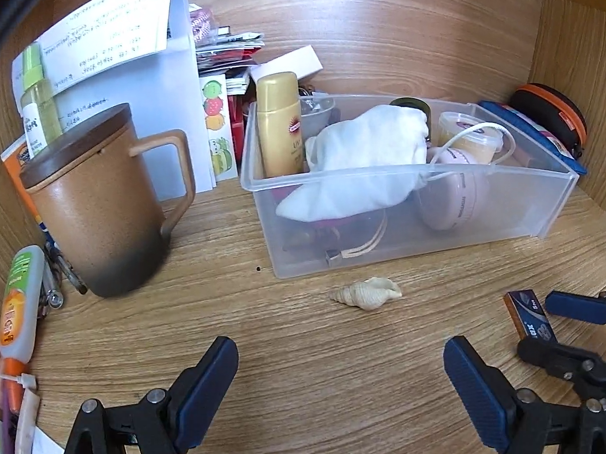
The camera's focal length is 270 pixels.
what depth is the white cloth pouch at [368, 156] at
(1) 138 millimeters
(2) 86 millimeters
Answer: 1
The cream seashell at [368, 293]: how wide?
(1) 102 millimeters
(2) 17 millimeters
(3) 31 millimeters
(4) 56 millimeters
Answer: 2
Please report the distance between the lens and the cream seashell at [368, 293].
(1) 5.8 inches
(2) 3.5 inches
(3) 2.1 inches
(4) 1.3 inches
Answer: 1
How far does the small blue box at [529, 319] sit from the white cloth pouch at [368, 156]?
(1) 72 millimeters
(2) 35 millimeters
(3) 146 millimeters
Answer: 3
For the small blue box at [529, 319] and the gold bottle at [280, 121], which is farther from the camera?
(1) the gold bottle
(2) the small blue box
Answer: 1
